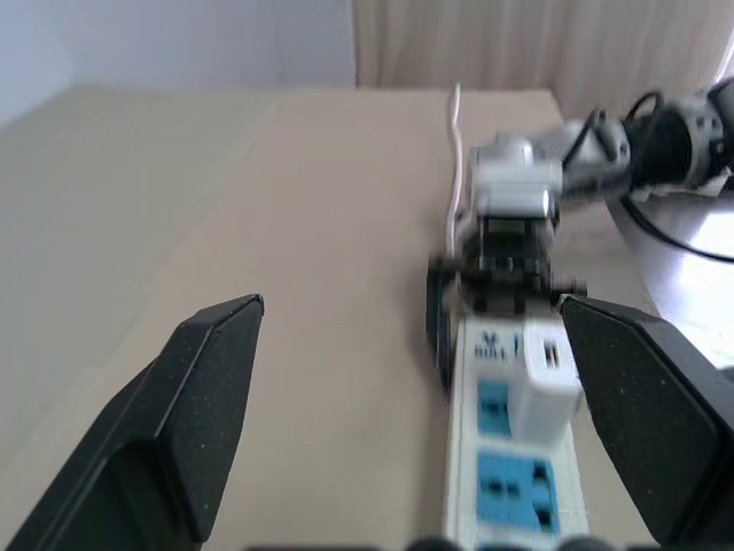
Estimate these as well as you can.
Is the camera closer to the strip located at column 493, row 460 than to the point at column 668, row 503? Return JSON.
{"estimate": false}

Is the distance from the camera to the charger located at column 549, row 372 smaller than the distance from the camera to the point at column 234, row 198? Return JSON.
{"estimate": true}

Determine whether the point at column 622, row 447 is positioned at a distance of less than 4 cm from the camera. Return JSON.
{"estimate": false}

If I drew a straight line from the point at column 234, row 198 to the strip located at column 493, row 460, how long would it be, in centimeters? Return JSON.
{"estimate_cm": 35.8}

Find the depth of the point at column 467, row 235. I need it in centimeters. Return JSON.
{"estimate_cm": 29.9}

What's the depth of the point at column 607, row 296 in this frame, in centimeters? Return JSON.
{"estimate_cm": 33.6}

